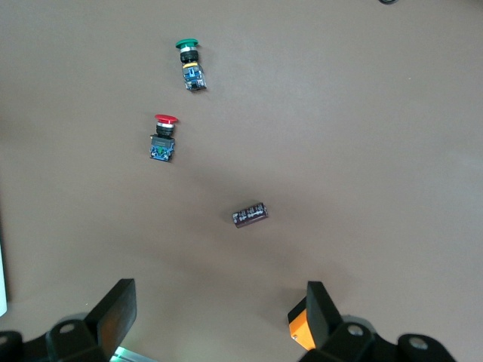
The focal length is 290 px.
Say the move that gets the fingers lined up with the red cap. I need it in millimeters. Format: JSON Positive means right and down. -> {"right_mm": -122, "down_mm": -128}
The little dark block at (255, 213): left or right of the hand? Format: JSON -> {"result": "right"}
How much reach is still needed along the approach axis to get level with the red cap (millimeters)? Format: JSON -> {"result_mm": 350}
what's the forward distance to the little dark block at (255, 213) from the fingertips along the gripper's axis
I need it in millimeters. Format: JSON -> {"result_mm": 368}
